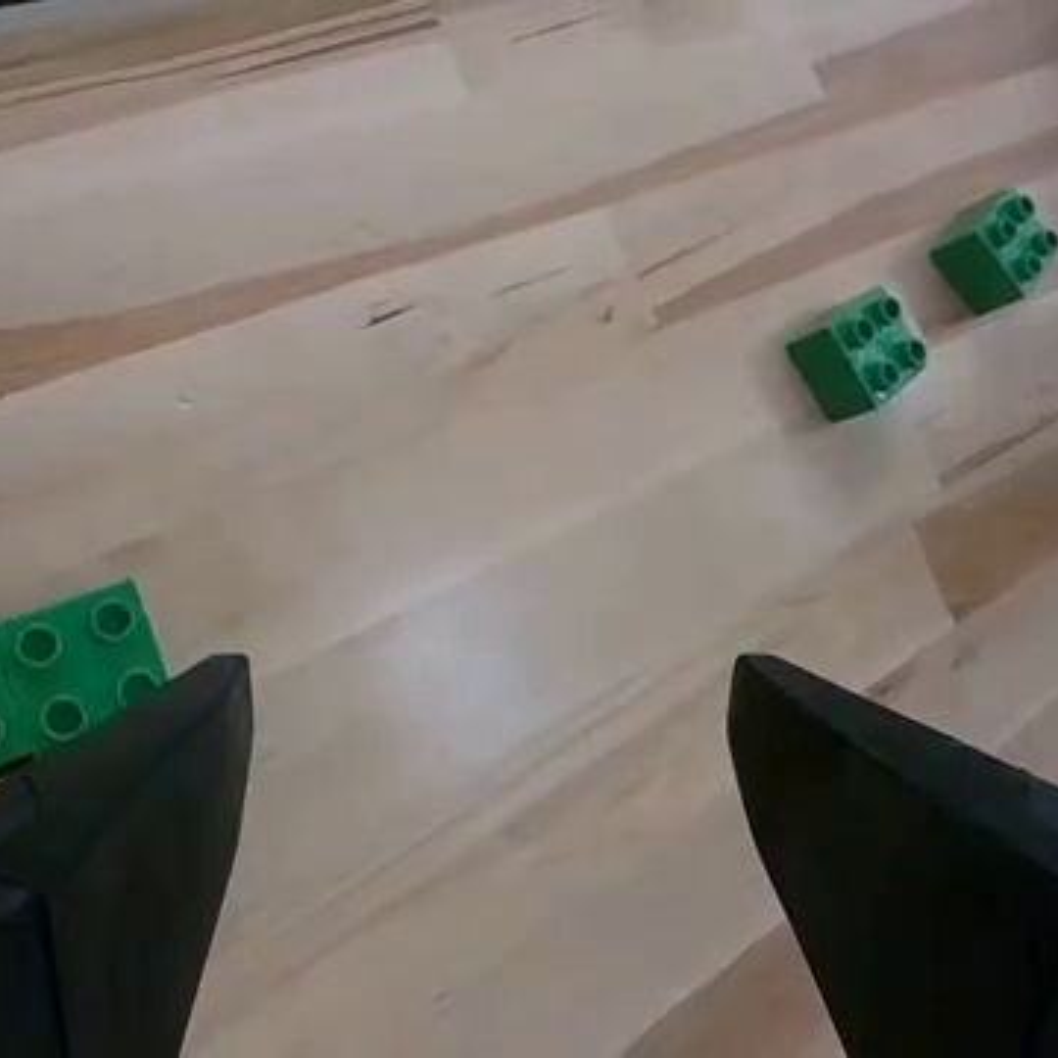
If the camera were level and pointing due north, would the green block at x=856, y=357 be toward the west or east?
East
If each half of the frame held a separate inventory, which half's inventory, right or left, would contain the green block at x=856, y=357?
Right
